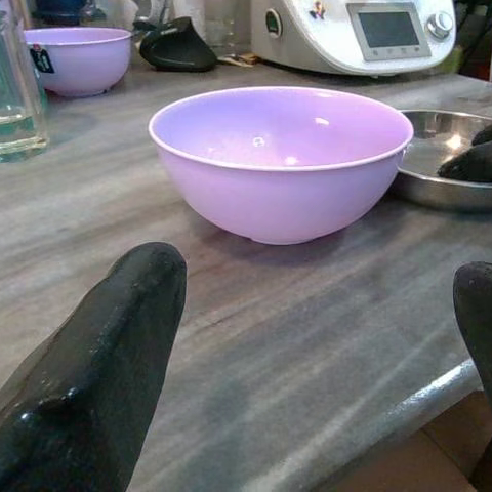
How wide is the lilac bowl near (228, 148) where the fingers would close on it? ~4.5 in
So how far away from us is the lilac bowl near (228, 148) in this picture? ~10.8 in
